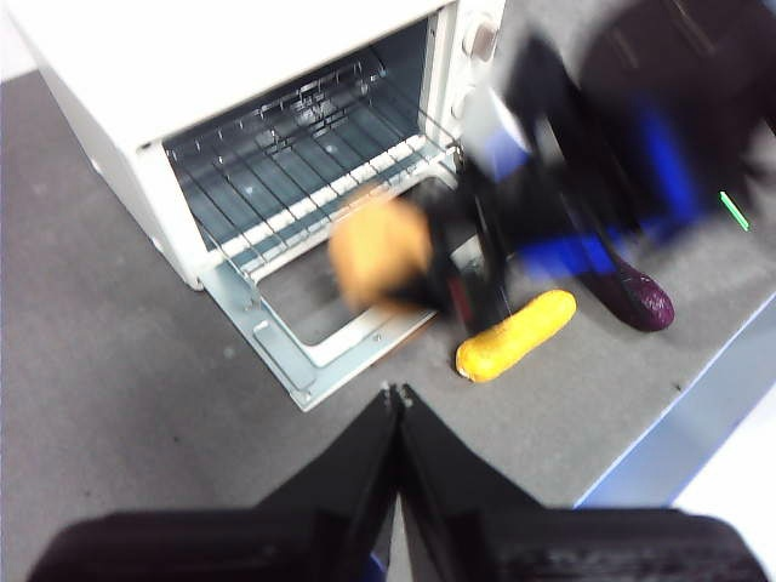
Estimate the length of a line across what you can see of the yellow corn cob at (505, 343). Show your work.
Actual size ≈ 12.9 cm
Edges: (458, 372), (574, 301)
Size in pixels = √((574 - 458)² + (372 - 301)²) = 136 px
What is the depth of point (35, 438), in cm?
45.4
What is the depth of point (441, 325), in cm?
52.4
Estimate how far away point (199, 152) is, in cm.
58.2
